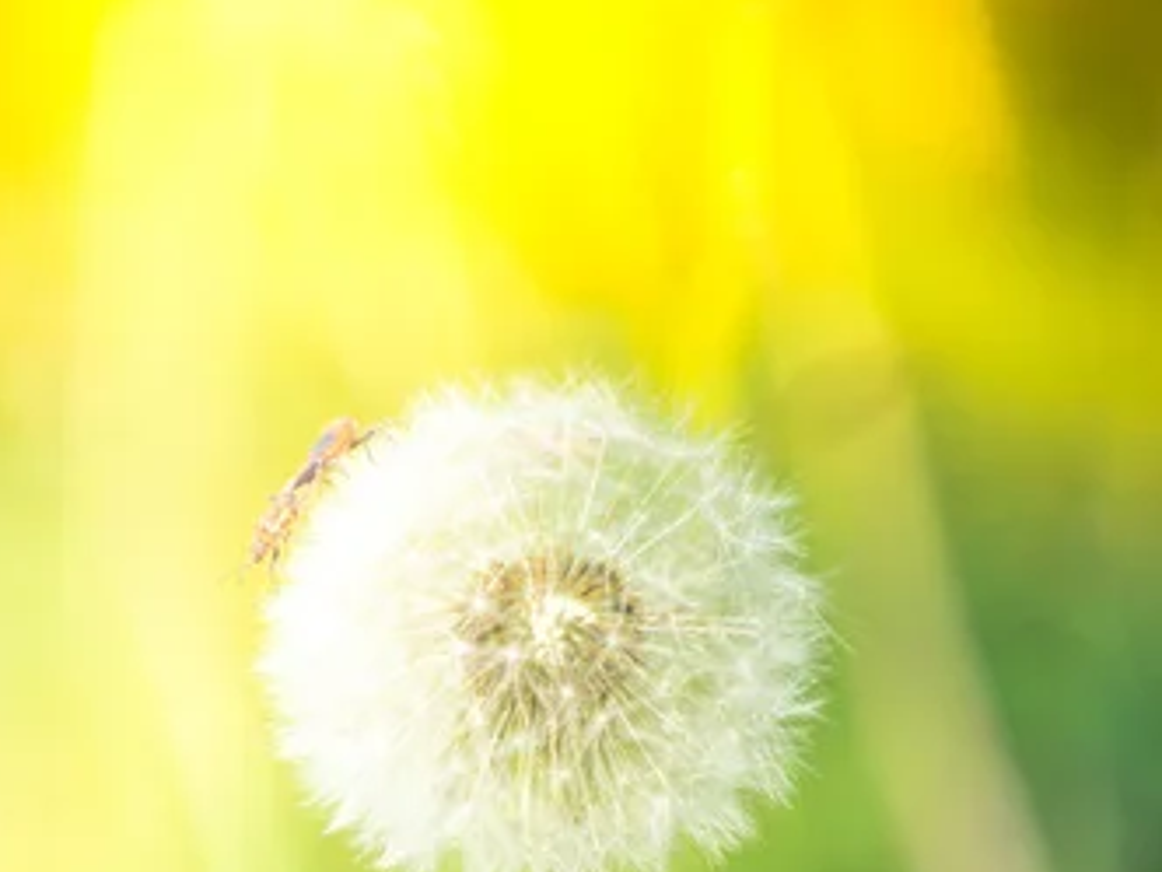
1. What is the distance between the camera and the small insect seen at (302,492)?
~24.8 cm
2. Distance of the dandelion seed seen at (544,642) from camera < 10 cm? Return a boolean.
false
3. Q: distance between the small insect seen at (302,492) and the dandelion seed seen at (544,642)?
~2.9 cm
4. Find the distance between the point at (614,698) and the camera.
~23.2 cm
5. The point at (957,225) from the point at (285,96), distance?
~5.7 cm
